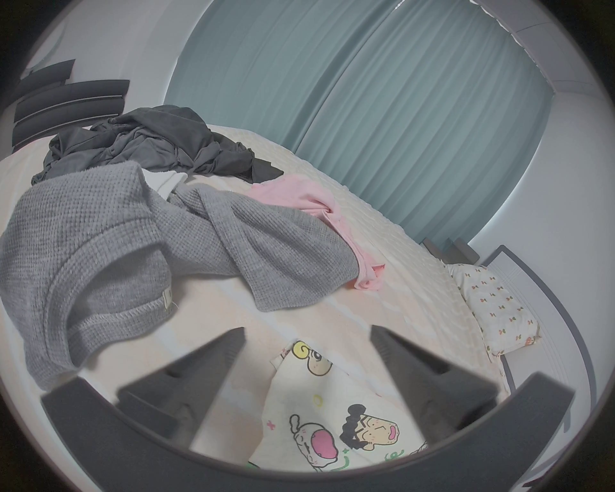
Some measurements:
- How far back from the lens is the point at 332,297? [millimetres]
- 224 mm
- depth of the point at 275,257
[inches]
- 6.2 in
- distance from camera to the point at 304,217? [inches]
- 7.7 in
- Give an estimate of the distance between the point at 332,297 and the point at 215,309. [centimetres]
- 15.0 cm
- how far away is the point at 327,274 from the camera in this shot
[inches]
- 6.9 in
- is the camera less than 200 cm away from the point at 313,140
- yes
